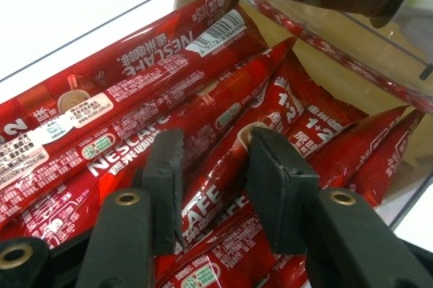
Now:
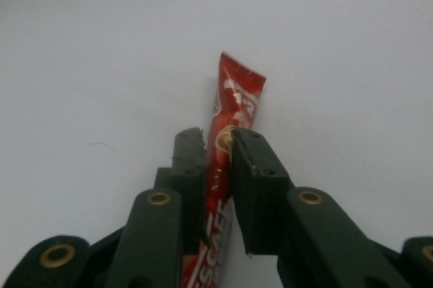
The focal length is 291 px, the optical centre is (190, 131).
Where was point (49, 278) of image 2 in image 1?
on the gripper
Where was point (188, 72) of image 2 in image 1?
out of view
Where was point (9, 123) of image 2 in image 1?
out of view
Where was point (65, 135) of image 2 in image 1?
out of view
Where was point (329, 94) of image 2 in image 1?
out of view
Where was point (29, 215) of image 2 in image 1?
out of view
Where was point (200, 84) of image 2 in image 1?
out of view
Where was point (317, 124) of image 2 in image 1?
out of view
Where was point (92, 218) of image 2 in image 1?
out of view
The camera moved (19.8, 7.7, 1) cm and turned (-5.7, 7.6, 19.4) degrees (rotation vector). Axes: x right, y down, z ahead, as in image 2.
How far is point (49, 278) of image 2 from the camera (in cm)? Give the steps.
In image 1: it moves with the camera, so can't triangulate
Depth by eye ≈ 4.9 cm
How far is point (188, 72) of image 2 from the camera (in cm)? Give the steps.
In image 1: out of view, so can't triangulate
Depth by eye ≈ 15.4 cm
